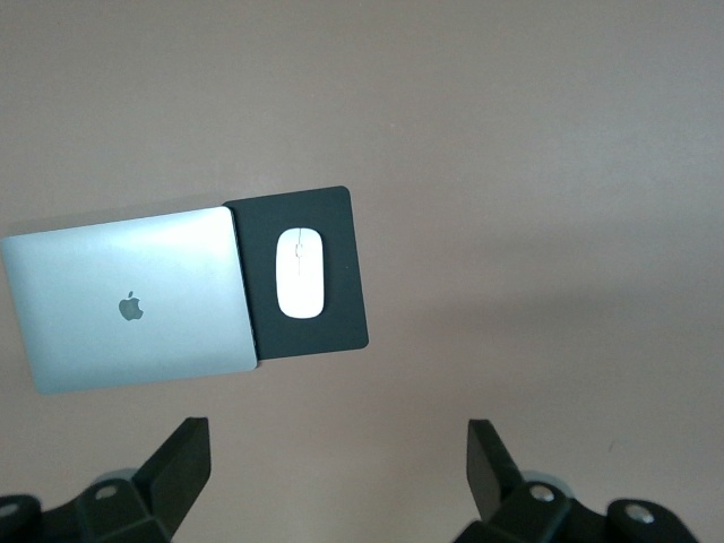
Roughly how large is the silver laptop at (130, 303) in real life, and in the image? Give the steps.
Real span ≈ 30.0 cm
Opposite edges: (18, 319), (243, 287)
Span in pixels = √((243 − 18)² + (319 − 287)²) = 227 px
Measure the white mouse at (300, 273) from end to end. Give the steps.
Real span ≈ 11.3 cm
Opposite edges: (300, 227), (300, 318)
Span in pixels = 318 − 227 = 91 px
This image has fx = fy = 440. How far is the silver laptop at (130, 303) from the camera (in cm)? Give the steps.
Distance from the camera = focal length × real span ÷ span in pixels = 440 × 30.0 ÷ 227 = 58.1 cm
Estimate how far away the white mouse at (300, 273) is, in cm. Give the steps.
Distance from the camera = focal length × real span ÷ span in pixels = 440 × 11.3 ÷ 91 = 54.6 cm
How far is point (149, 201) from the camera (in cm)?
55.0
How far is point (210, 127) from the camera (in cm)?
53.6
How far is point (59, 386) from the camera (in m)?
0.577
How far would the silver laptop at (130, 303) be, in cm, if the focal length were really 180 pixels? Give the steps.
Distance from the camera = focal length × real span ÷ span in pixels = 180 × 30.0 ÷ 227 = 23.8 cm
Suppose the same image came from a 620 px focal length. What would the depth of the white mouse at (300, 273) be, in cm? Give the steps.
Distance from the camera = focal length × real span ÷ span in pixels = 620 × 11.3 ÷ 91 = 77.0 cm
